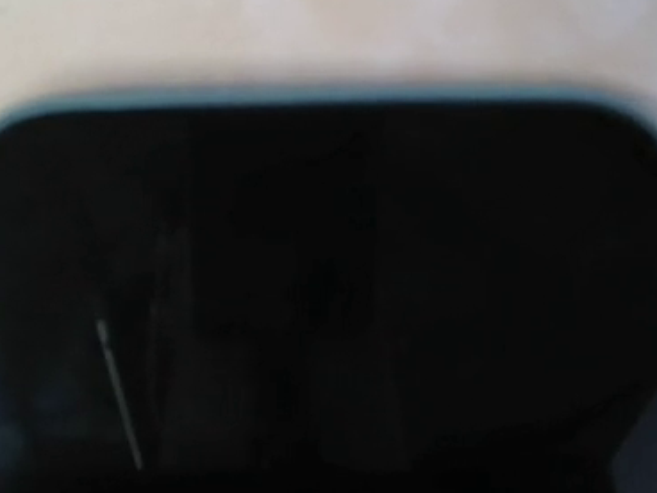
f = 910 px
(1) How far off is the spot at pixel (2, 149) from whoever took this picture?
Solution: 0.080 m
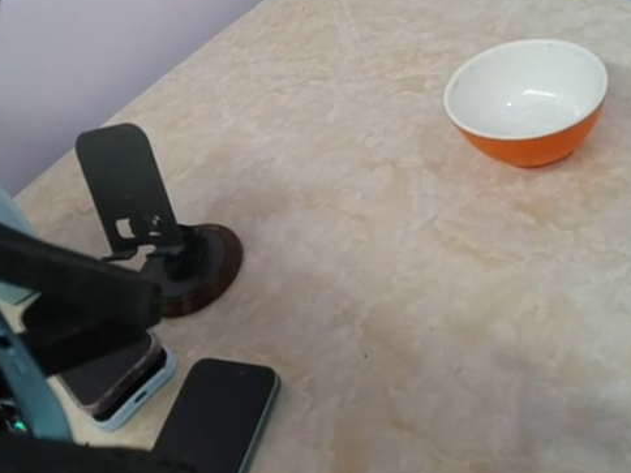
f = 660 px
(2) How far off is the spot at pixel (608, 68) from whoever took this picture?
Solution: 0.525 m
